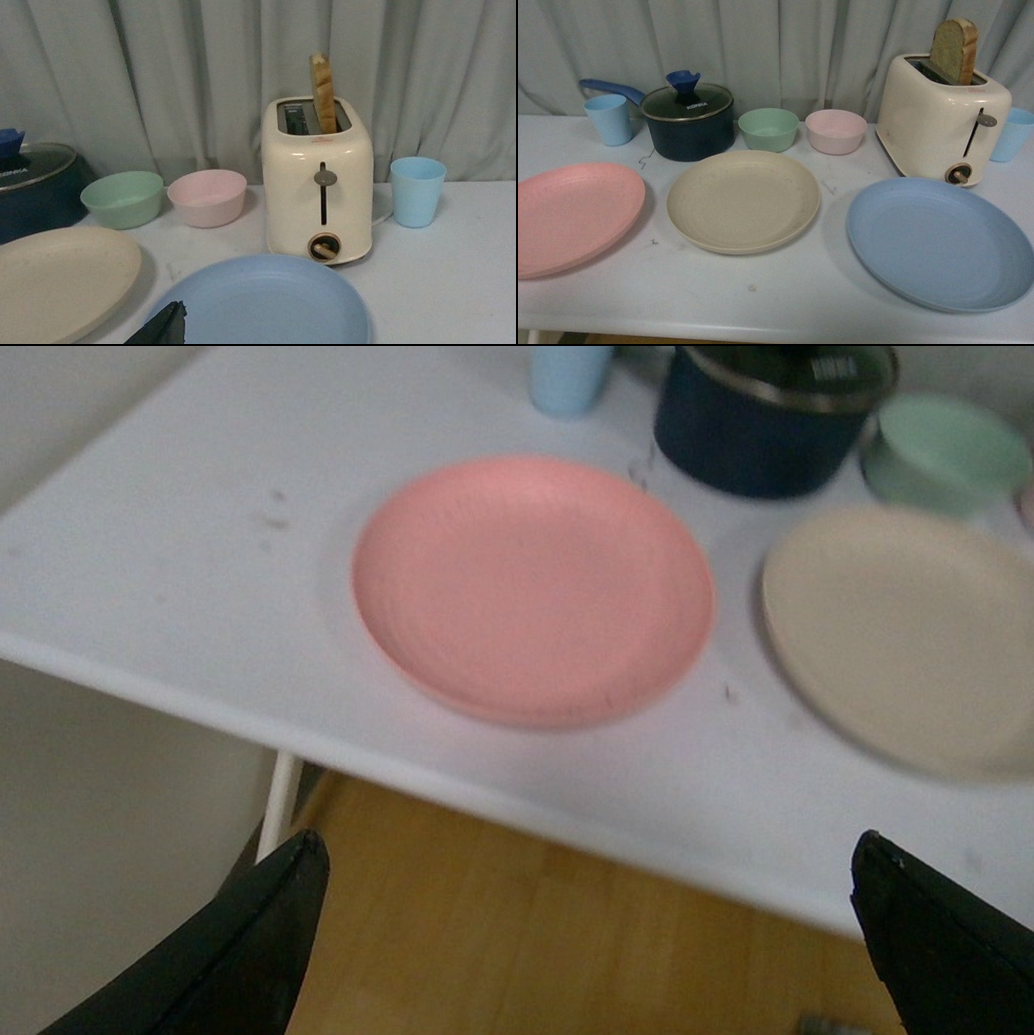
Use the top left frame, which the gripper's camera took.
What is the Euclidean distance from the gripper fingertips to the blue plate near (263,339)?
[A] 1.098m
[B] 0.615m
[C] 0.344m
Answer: C
